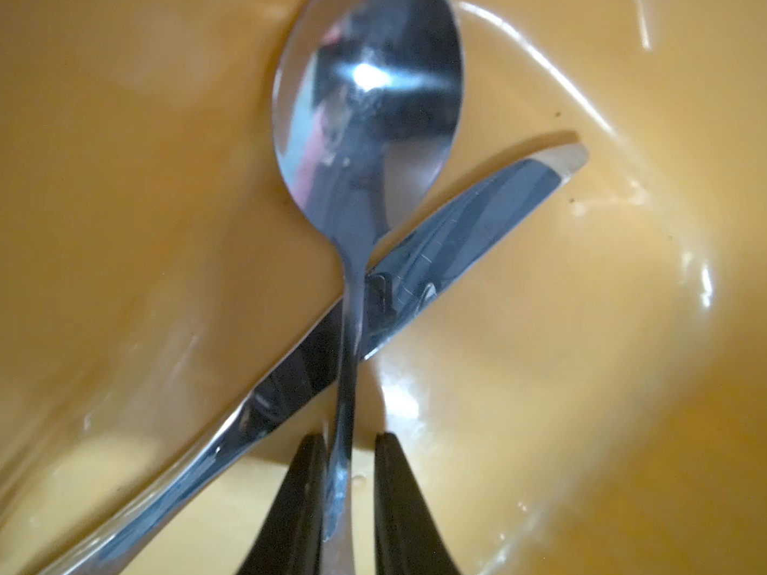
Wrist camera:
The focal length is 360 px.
Best lateral move for the gripper to clear the knife seen at 458,226: left.
In image terms, the vertical direction the spoon seen at 367,86 must move to reach the knife seen at 458,226 is down.
